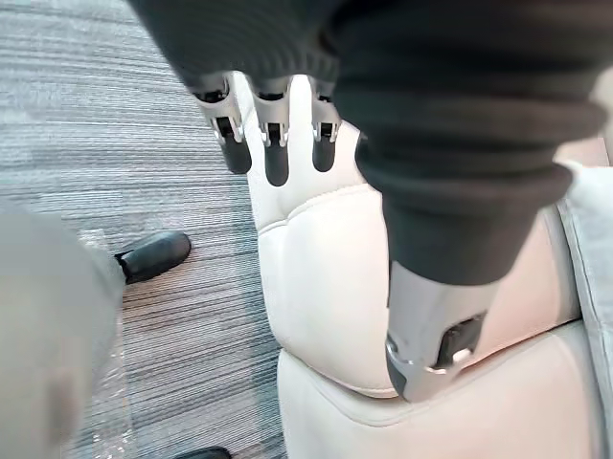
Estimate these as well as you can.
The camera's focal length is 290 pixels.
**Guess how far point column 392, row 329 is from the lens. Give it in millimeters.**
81 mm

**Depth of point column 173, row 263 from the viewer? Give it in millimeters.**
547 mm

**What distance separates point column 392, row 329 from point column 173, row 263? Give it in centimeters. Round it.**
55 cm

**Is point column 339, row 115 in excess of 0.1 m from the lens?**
No

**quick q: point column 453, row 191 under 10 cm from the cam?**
Yes

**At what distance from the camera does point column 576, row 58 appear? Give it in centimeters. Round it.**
4 cm

